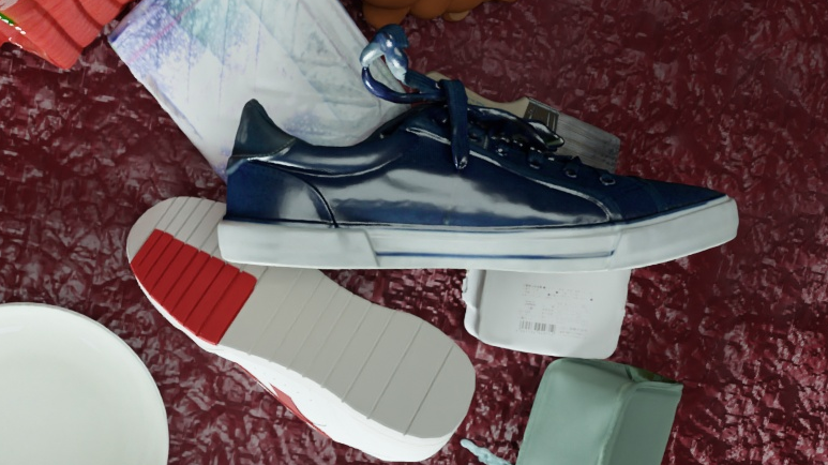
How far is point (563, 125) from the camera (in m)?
0.653
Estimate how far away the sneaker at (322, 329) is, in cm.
63.4
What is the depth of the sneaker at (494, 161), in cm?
55.1
